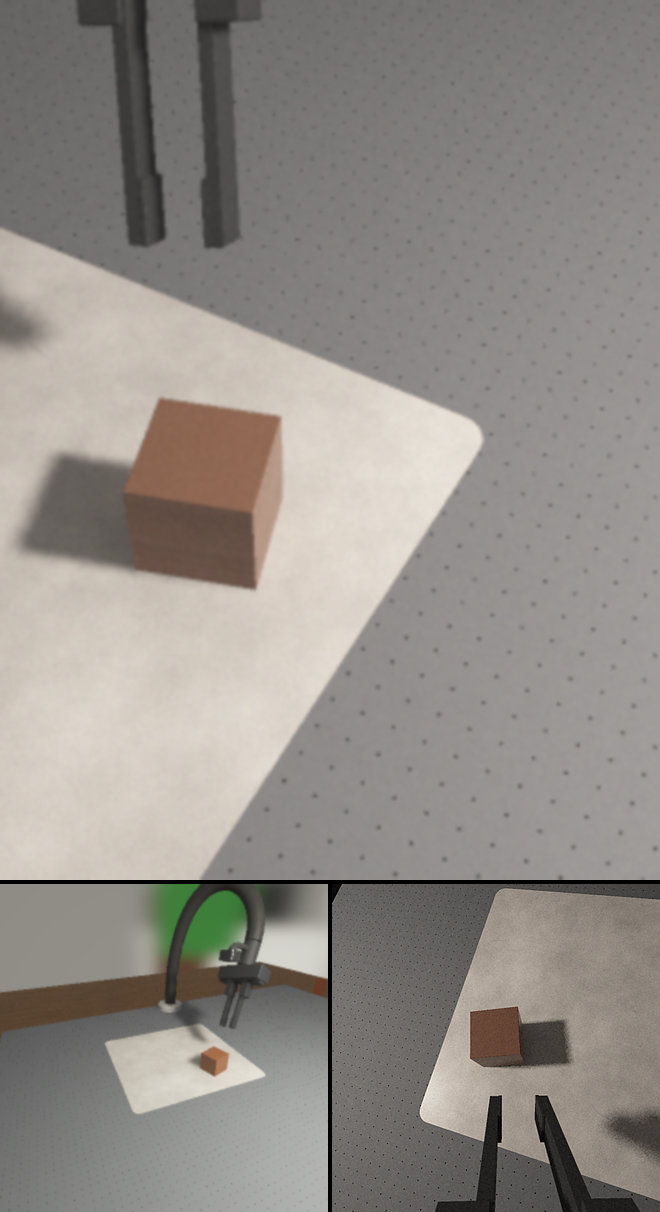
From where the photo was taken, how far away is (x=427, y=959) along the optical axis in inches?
11.96

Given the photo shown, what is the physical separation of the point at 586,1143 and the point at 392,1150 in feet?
0.67

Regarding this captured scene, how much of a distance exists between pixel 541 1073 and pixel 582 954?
0.502 feet

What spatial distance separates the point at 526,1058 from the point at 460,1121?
98 mm

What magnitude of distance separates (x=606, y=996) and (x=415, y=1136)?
260 mm

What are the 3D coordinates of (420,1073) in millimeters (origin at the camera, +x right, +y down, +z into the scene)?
(-87, 30, 262)

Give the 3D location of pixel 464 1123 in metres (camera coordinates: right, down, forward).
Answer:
(-0.032, 0.080, 0.236)

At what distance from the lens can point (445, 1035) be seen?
268 millimetres

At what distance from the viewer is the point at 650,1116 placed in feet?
0.65

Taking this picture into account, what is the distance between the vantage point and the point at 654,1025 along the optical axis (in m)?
0.22

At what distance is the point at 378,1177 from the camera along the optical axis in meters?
0.24

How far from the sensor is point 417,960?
12.09 inches

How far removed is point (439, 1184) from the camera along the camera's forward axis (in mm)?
227

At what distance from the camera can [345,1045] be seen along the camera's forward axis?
11.63 inches

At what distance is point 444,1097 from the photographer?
24.8 centimetres

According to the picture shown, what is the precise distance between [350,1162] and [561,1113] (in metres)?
0.24

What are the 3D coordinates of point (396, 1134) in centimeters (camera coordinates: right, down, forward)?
(-10.9, 9.5, 25.0)

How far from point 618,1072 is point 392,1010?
0.28 meters
